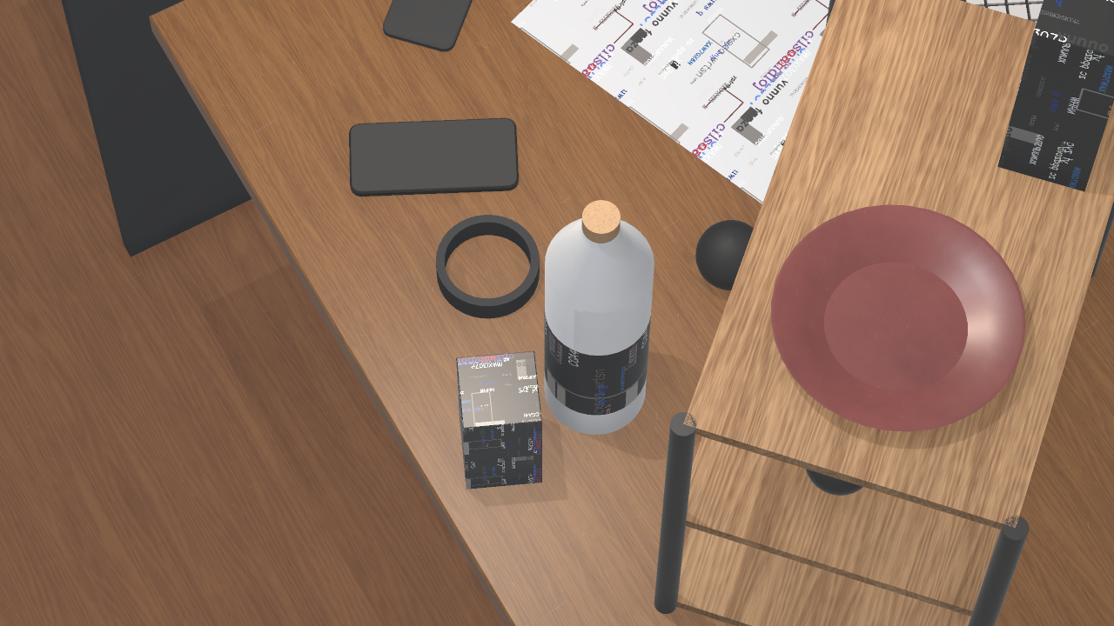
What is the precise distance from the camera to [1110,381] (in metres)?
2.68

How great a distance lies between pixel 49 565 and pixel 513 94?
1.05 m

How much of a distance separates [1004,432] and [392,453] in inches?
57.44

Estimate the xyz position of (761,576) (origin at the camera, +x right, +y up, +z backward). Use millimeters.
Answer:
(172, -222, -2586)

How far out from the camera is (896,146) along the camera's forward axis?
7.794 ft

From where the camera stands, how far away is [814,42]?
2838mm

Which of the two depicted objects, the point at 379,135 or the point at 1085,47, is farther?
the point at 379,135

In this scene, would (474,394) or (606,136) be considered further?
(606,136)

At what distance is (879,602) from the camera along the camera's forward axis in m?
2.58

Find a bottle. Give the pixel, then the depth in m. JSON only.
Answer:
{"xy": [597, 321], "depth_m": 2.463}

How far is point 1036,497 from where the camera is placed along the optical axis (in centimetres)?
263.2

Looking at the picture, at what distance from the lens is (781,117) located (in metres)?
2.80

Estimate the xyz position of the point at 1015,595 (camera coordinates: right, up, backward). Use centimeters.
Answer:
(38.6, -23.8, -259.1)

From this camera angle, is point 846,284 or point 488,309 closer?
point 846,284

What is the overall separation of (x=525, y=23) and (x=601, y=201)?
480mm

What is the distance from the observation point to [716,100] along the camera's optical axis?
110.61 inches

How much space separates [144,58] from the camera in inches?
133.82

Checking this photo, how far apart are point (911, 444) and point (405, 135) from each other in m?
0.70
